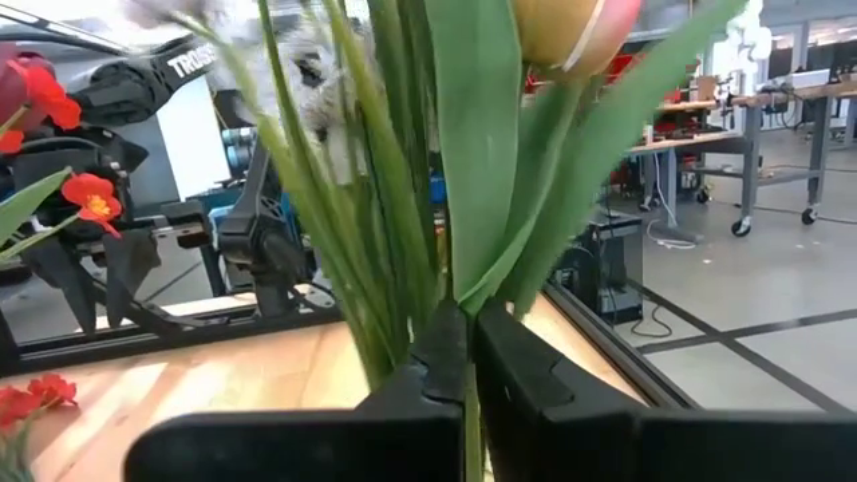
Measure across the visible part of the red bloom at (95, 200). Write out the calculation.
Real size ≈ 3.6 cm
Opposite edges: (85, 220), (107, 180)
Apparent size = sqrt((107 - 85)^2 + (220 - 180)^2) = 46 px
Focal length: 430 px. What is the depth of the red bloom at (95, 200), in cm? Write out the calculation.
Distance = focal length * real size / apparent size = 430 * 3.6 / 46 = 33.7 cm
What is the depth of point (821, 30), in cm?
334.2
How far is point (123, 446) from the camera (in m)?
0.386
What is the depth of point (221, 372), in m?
0.494
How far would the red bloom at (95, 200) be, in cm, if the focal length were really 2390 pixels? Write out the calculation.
Distance = focal length * real size / apparent size = 2390 * 3.6 / 46 = 187.0 cm
